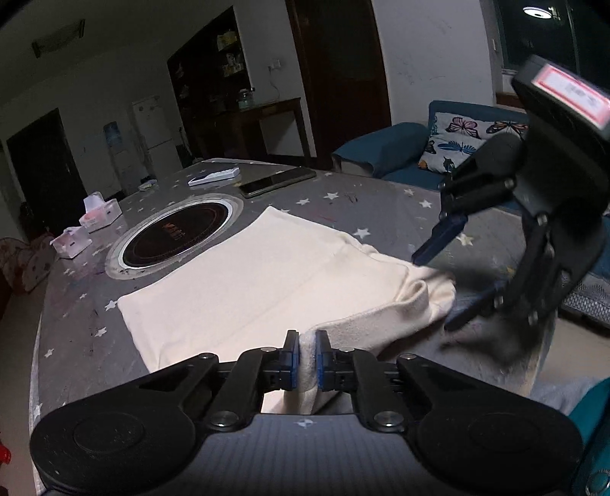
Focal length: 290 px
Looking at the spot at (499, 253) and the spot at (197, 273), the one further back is the spot at (197, 273).
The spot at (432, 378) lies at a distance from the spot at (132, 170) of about 505.8cm.
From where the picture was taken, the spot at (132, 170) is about 386.2cm away.
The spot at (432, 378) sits 8.0cm from the camera.
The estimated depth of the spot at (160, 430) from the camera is 5.0cm.
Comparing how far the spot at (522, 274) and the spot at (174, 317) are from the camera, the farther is the spot at (174, 317).
